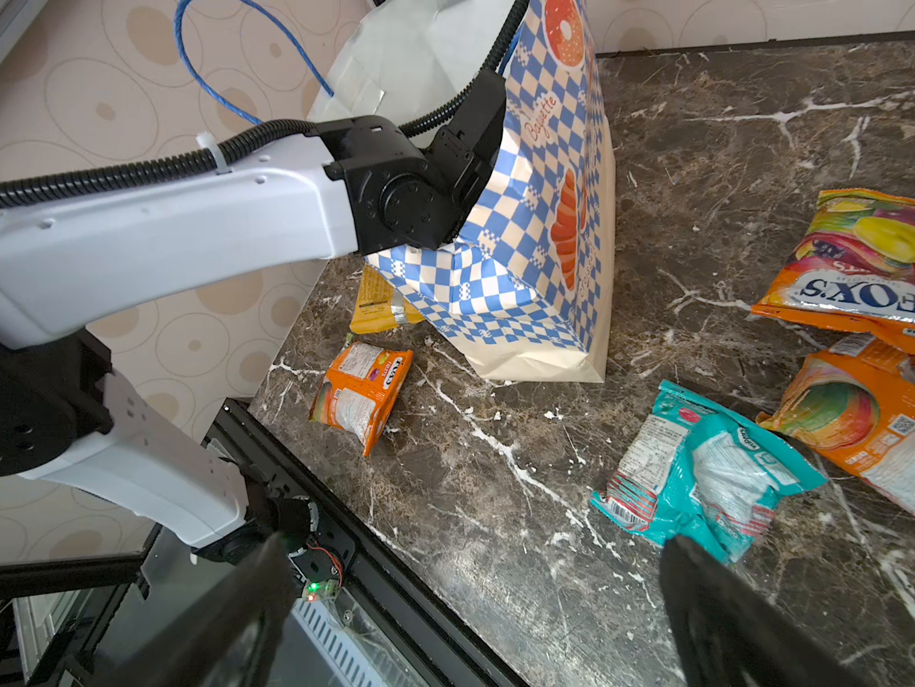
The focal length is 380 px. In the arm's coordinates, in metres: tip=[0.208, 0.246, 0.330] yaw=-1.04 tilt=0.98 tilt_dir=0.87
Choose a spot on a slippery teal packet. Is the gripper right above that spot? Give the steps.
Slippery teal packet: at (701, 480)
Spot straight below the gripper: (633, 541)
Error right in the image ≈ 0.064 m
Error up in the image ≈ 0.042 m
Image right, in the arm's axes = (cos(yaw), sin(yaw)) = (cos(-1.04), sin(-1.04)) = (0.506, -0.862)
Image up, in the arm's axes = (-sin(yaw), cos(yaw)) = (0.862, 0.506)
Move = error right × image right + error up × image up = 0.064 × (0.506, -0.862) + 0.042 × (0.862, 0.506) = (0.069, -0.034) m
Goal = tip + move = (0.208, 0.246) + (0.069, -0.034) = (0.277, 0.212) m
Length of the move = √(0.069² + (-0.034)²) = 0.077 m
Lined up (within 0.02 m)? 0.077 ≥ 0.02, so no
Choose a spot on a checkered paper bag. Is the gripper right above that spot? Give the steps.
Checkered paper bag: at (514, 289)
Spot straight below the gripper: (633, 541)
Error right in the image ≈ -0.027 m
Error up in the image ≈ 0.141 m
Image right, in the arm's axes = (cos(yaw), sin(yaw)) = (cos(-1.04), sin(-1.04)) = (0.506, -0.862)
Image up, in the arm's axes = (-sin(yaw), cos(yaw)) = (0.862, 0.506)
Move = error right × image right + error up × image up = -0.027 × (0.506, -0.862) + 0.141 × (0.862, 0.506) = (0.108, 0.095) m
Goal = tip + move = (0.208, 0.246) + (0.108, 0.095) = (0.316, 0.341) m
Length of the move = √(0.108² + 0.095²) = 0.144 m
Lined up (within 0.02 m)? 0.144 ≥ 0.02, so no
